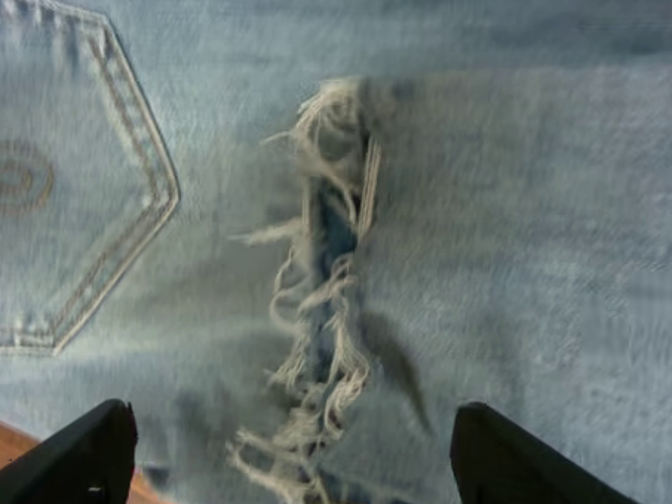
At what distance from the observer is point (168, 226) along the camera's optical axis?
0.503ft

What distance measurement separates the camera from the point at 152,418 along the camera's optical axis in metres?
0.16

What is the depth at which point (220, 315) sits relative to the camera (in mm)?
155

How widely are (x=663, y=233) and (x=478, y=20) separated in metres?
0.08

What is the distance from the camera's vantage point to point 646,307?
14.3cm

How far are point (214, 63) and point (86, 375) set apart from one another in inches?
4.44

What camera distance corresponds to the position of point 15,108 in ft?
0.49

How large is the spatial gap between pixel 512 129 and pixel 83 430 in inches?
5.11

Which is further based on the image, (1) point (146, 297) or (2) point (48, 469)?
(1) point (146, 297)

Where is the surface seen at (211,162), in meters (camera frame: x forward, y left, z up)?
(0.153, 0.040, 0.029)

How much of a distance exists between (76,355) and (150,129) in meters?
0.08

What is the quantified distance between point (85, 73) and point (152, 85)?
2.2 centimetres

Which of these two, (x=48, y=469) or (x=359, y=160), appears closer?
(x=48, y=469)

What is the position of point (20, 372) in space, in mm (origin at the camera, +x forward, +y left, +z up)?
(158, 110, -42)

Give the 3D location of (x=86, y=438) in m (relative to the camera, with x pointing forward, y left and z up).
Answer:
(0.072, 0.039, -0.029)

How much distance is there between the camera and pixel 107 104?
149mm

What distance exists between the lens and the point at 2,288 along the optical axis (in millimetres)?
153

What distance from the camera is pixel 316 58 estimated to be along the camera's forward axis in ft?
0.48

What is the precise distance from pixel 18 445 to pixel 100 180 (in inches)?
5.28

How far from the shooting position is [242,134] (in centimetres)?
15.1
